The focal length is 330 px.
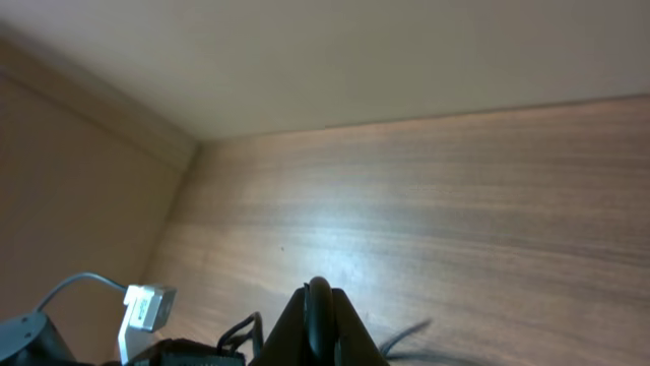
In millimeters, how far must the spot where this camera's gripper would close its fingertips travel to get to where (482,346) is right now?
440

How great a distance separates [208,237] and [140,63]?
1.444 feet

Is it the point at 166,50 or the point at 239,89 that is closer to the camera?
the point at 166,50

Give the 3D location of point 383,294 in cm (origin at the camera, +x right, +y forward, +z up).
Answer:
(10.1, 53.8, -18.3)

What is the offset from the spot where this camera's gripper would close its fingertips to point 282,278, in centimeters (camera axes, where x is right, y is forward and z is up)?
(-7.8, 57.1, -15.9)

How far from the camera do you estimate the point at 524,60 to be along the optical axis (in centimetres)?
45.1

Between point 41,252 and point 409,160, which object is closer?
point 409,160

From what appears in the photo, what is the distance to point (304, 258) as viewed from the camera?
657mm

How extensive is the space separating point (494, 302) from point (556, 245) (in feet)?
0.365

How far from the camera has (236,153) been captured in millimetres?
946

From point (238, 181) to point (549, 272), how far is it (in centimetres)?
70.5

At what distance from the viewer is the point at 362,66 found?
0.549 meters

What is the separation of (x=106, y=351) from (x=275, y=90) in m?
0.840

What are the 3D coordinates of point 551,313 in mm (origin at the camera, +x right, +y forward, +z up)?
(288, 408, -164)

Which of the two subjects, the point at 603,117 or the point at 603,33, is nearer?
the point at 603,33

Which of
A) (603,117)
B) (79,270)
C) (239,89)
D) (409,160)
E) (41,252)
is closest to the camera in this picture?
(603,117)

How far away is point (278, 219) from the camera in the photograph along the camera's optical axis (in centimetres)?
74.2

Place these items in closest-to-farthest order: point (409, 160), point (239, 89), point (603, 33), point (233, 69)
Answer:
point (603, 33) < point (409, 160) < point (233, 69) < point (239, 89)

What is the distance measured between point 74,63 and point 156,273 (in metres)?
0.579

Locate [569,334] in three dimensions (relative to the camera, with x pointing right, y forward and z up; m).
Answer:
(0.297, 0.391, -0.183)

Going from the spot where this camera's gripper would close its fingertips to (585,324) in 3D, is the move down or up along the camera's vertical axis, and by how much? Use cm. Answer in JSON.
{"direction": "down", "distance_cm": 13.4}

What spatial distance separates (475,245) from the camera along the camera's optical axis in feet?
1.609

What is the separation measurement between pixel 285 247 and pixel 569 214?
1.614ft

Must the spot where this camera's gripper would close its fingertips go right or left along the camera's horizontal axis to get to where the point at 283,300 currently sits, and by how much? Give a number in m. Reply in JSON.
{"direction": "left", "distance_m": 0.074}

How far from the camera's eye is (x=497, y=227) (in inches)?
19.07

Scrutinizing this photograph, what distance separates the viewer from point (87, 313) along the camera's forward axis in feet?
2.791

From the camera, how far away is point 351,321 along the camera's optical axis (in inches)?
2.77
